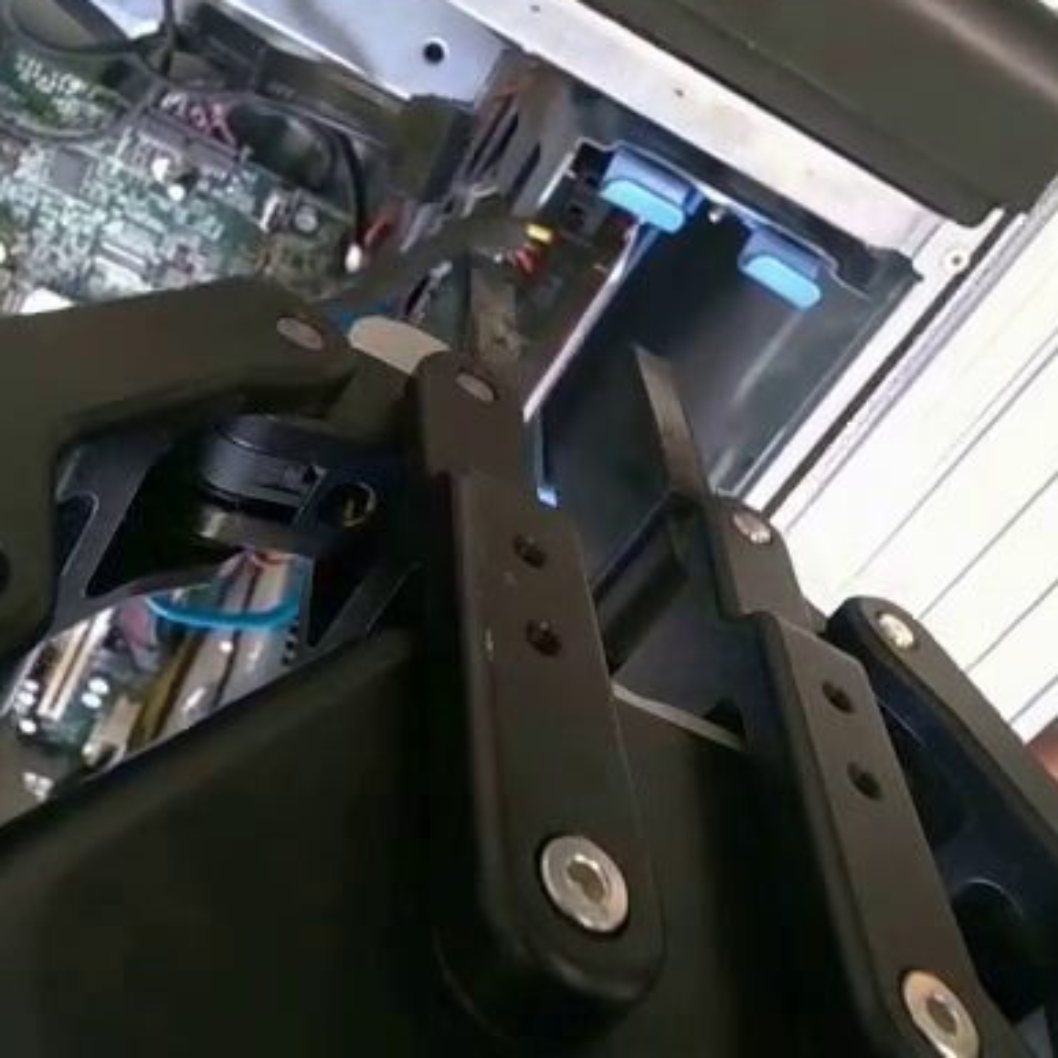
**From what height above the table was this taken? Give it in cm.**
33.8

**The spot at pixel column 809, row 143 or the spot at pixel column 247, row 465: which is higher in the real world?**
spot at pixel column 247, row 465

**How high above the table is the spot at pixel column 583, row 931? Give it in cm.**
30.0

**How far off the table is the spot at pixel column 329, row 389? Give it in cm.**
23.9

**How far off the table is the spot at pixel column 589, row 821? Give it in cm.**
29.2

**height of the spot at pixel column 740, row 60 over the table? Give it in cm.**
15.7

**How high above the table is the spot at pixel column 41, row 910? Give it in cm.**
30.2

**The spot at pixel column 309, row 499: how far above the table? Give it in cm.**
24.8

